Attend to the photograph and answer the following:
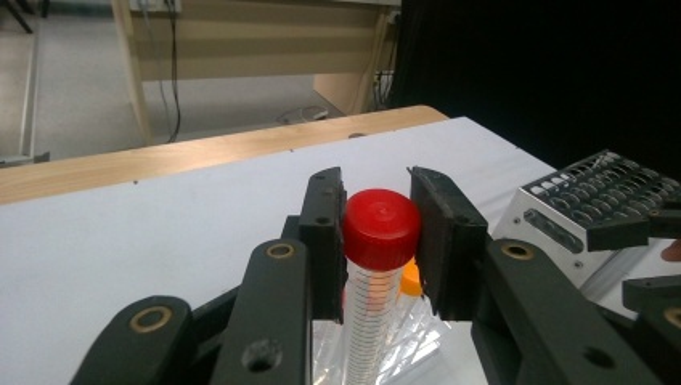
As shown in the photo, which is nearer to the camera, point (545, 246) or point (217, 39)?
point (545, 246)

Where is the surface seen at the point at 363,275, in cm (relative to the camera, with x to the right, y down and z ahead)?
(0.7, 2.4, 9.9)

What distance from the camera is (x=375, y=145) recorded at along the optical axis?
553 mm

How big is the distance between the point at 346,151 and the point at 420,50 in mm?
1155

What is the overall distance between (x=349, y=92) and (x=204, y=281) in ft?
6.379

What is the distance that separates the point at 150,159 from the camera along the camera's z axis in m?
0.463

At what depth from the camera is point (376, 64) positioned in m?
1.885

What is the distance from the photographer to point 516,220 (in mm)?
387

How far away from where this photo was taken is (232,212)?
0.380m

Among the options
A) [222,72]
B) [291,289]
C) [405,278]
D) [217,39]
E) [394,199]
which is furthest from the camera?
[222,72]

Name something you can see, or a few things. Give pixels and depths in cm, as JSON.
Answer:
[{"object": "red-capped tube", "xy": [378, 271], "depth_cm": 9.7}]

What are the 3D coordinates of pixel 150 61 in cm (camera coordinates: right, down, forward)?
(-75.5, -52.0, 137.6)

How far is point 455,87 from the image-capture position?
1347 millimetres

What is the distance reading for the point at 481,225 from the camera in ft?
0.252

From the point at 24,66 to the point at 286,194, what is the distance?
8.618 ft

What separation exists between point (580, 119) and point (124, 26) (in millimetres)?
1571

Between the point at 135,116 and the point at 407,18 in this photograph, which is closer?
the point at 407,18

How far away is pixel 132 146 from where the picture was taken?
63.90 inches
